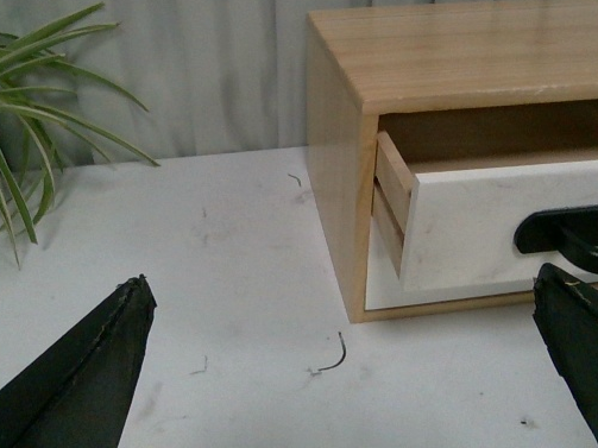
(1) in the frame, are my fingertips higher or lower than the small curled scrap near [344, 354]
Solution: higher
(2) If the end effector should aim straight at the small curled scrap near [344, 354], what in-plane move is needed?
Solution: 0.037 metres to the right, then 0.246 metres down
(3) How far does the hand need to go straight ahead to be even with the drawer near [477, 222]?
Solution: approx. 0.128 metres
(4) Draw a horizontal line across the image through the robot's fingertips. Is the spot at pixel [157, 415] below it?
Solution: yes
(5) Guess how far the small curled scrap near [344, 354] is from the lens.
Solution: approx. 0.376 metres
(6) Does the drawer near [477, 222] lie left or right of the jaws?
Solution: right
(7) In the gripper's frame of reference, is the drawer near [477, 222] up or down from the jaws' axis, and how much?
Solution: 0.082 metres down
